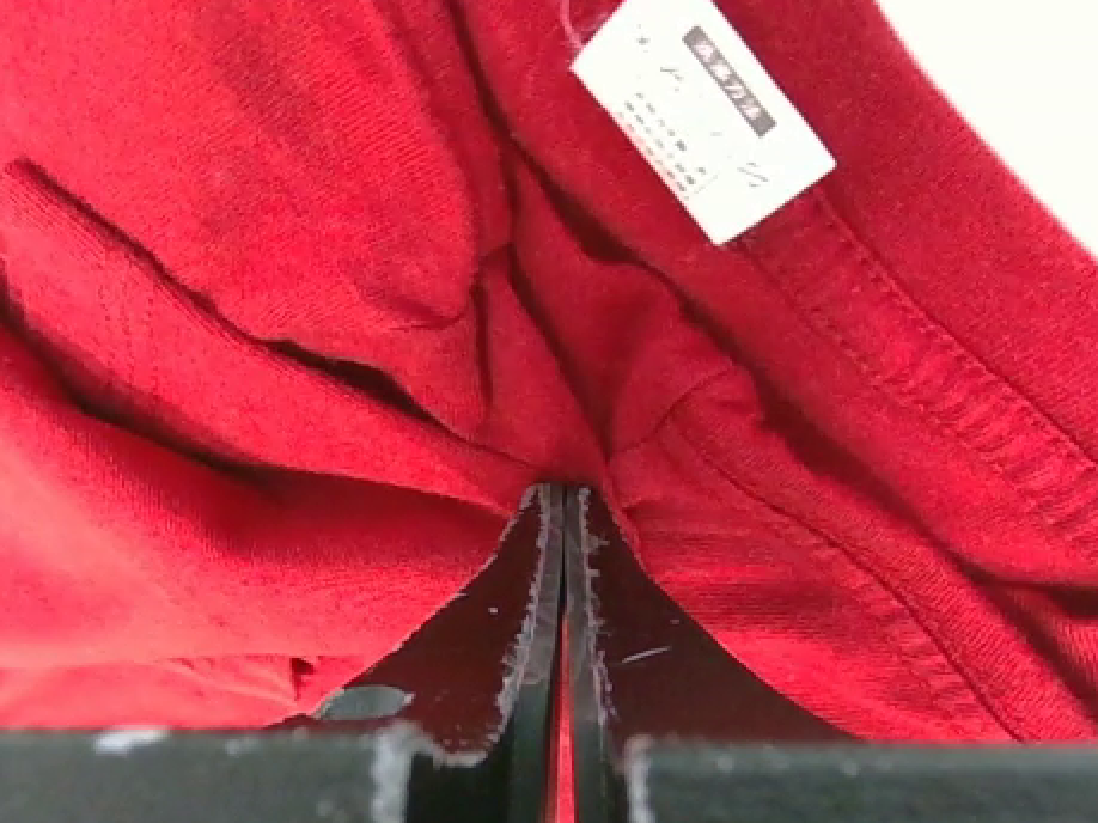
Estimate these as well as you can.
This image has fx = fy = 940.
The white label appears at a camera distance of 10 centimeters.
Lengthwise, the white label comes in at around 3 centimeters.
